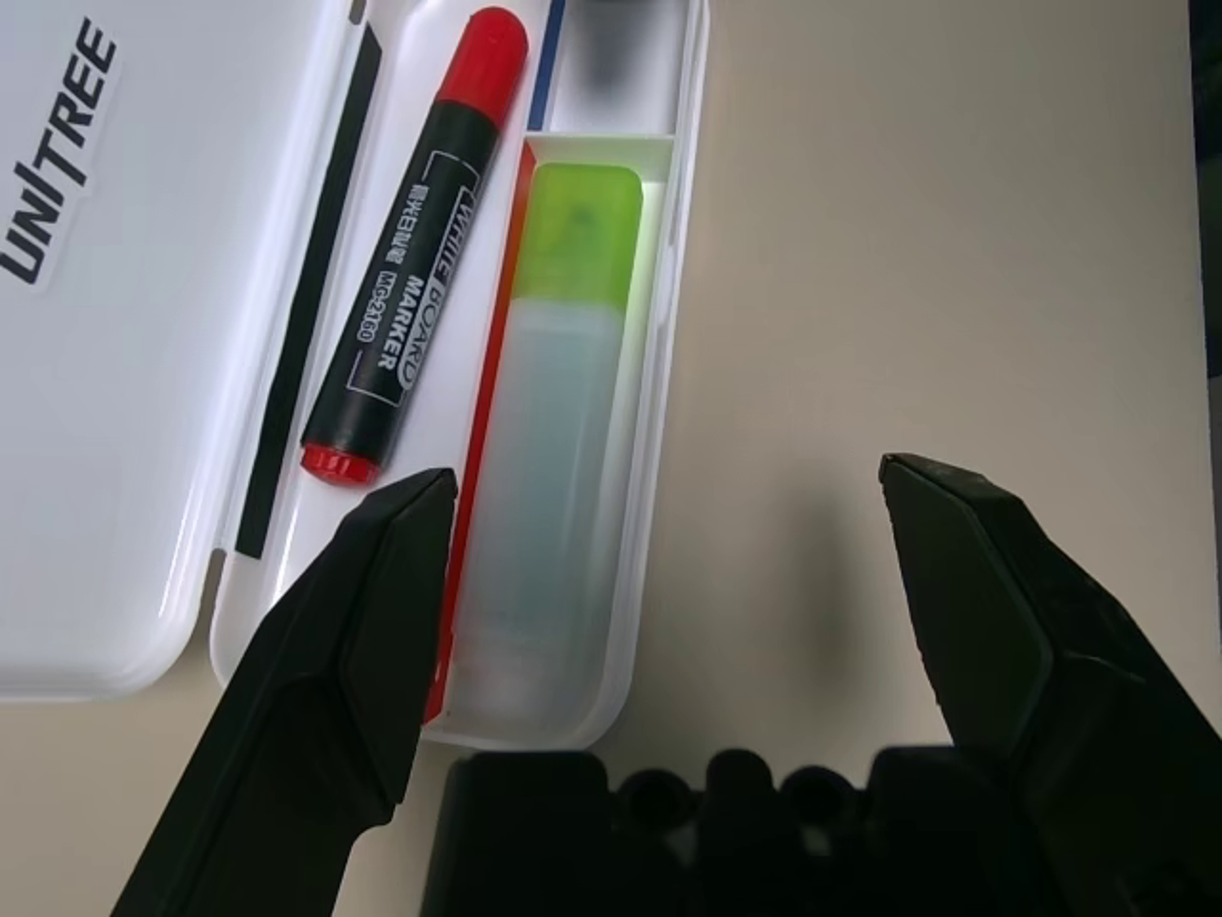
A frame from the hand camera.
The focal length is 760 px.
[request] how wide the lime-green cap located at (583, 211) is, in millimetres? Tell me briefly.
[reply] The lime-green cap located at (583, 211) has a width of 25 millimetres.
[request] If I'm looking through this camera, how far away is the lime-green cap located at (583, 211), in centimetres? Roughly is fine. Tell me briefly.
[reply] The lime-green cap located at (583, 211) lies at roughly 17 centimetres from the camera.
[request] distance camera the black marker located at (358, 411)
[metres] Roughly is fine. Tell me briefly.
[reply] The black marker located at (358, 411) lies at roughly 0.16 metres from the camera.
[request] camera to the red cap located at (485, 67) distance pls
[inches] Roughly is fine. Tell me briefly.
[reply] Measured from the camera, the red cap located at (485, 67) is 7 inches away.
